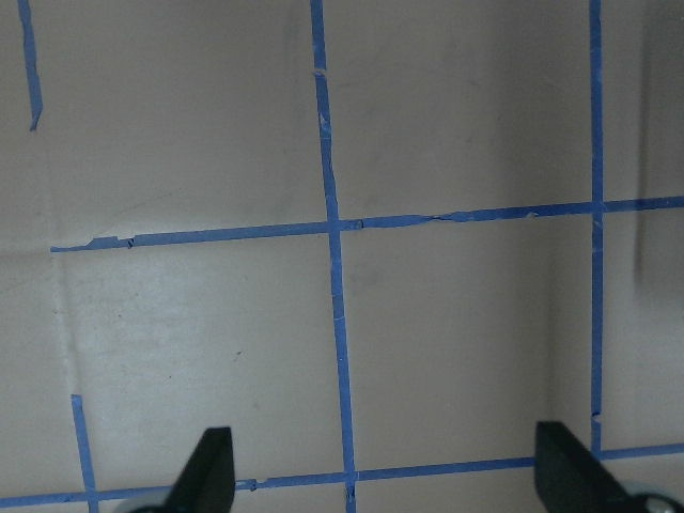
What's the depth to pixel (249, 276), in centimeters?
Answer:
The camera is 44 cm from pixel (249, 276).
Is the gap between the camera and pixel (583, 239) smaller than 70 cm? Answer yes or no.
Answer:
Yes.
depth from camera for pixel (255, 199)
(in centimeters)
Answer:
Its depth is about 43 cm.
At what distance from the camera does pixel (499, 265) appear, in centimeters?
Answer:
Around 45 cm.
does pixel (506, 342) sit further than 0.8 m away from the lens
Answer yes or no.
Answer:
No.
